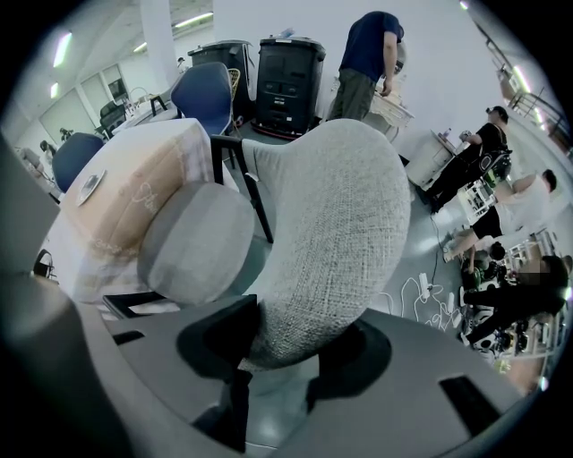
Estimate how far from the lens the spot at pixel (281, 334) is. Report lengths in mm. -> Maybe 72 millimeters.
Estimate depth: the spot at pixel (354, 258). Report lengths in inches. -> The spot at pixel (354, 258) sits about 2.5 inches away.
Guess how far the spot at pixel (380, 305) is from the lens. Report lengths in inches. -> I'd estimate 29.0 inches.
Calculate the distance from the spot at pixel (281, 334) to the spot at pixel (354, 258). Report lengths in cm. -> Around 6.3 centimeters.
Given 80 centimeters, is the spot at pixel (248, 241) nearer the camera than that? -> Yes.
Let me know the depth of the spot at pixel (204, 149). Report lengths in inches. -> Maybe 15.7 inches.
